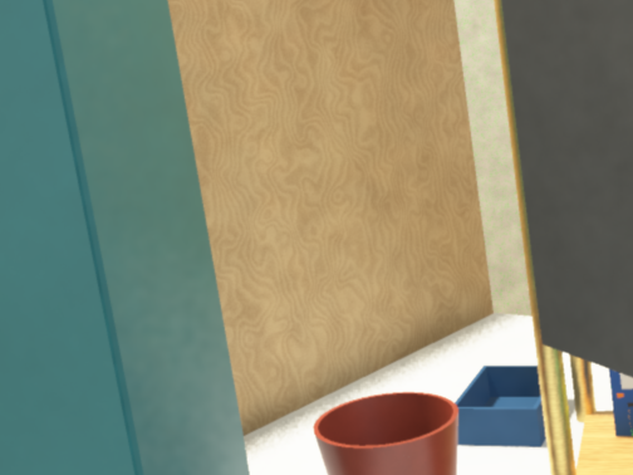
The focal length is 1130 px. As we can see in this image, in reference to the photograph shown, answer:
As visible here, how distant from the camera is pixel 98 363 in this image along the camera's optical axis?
0.484 metres

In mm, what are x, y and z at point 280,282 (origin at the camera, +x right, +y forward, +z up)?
(-31, 988, -39)

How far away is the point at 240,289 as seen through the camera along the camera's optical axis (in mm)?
955

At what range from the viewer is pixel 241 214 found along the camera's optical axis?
0.953m

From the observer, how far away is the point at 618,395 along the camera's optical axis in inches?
31.72

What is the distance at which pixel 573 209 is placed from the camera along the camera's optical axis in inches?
22.32

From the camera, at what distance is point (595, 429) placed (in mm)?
834

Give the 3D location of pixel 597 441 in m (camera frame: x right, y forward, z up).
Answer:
(0.202, 0.811, -0.147)

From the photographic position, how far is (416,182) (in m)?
1.110

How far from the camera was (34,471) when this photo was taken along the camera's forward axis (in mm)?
500

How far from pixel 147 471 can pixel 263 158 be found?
49.9 cm

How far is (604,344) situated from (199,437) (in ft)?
0.695

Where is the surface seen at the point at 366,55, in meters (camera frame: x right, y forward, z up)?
(0.047, 1.054, 0.170)

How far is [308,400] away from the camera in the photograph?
3.335ft
